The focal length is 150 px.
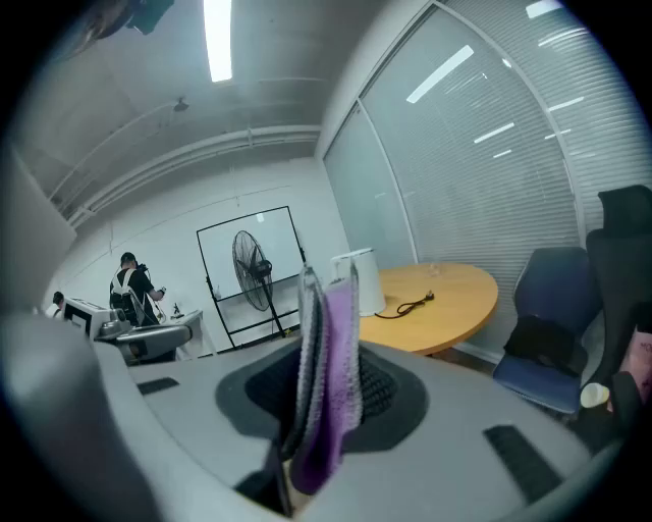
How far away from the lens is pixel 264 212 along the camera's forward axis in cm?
183.3

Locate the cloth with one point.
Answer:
(329, 379)

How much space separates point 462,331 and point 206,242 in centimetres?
233.6

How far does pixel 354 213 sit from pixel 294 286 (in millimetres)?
1271

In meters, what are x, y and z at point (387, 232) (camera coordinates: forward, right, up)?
(1.437, 0.586, 0.269)

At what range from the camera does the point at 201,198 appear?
72.27 inches

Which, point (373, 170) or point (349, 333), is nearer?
point (349, 333)

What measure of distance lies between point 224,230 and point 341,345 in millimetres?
2117

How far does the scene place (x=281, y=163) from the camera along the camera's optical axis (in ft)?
7.105

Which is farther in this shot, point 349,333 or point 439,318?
point 439,318

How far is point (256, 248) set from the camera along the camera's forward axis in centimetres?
122.0

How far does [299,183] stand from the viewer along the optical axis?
7.250 feet

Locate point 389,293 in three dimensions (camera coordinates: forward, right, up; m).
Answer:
(0.767, 0.325, -0.172)

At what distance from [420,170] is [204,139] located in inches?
94.99

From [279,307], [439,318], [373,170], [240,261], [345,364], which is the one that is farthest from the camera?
[279,307]

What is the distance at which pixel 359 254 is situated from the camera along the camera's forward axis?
0.591m

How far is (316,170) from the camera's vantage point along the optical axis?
226.7 cm

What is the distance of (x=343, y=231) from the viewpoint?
89.85 inches
